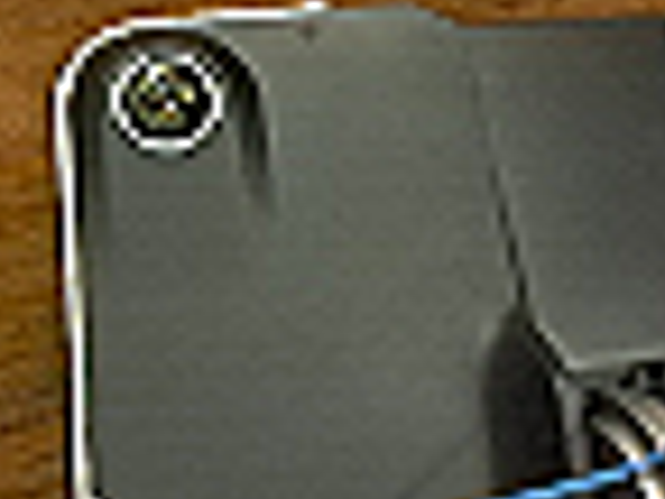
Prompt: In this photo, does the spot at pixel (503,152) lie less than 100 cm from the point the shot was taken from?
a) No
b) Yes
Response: b) Yes

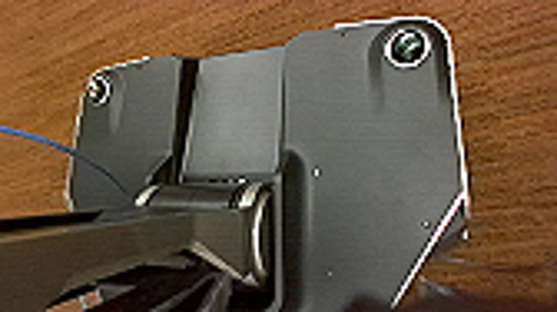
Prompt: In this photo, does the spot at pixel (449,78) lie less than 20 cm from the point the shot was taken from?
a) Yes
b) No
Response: b) No

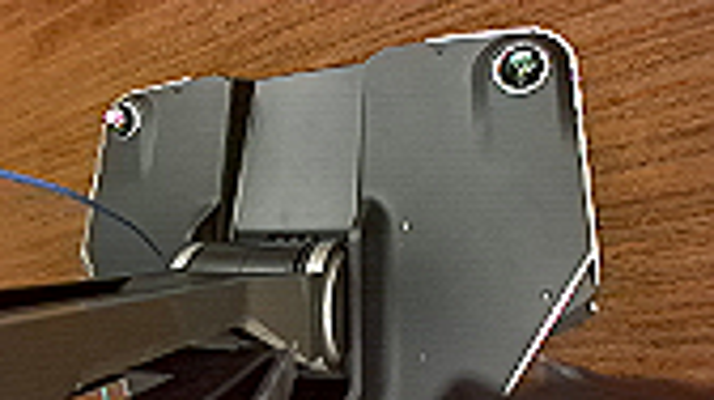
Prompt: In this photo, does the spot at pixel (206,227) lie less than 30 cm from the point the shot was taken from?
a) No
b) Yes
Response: a) No

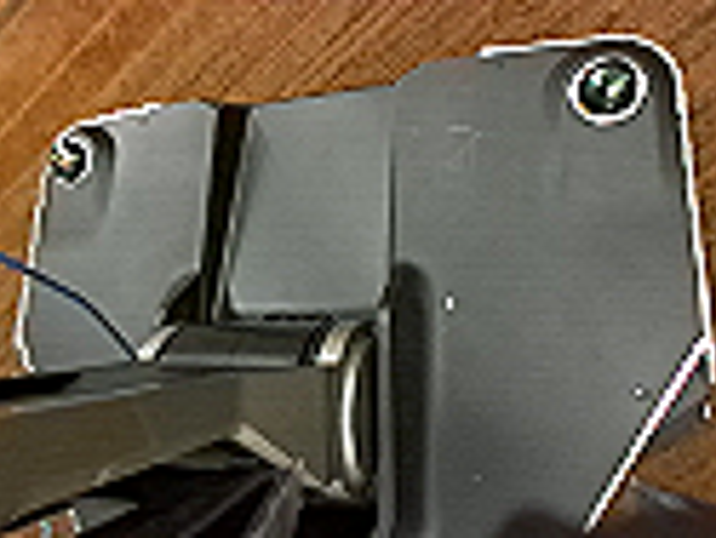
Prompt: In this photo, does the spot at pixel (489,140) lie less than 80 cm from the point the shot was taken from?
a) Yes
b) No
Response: a) Yes

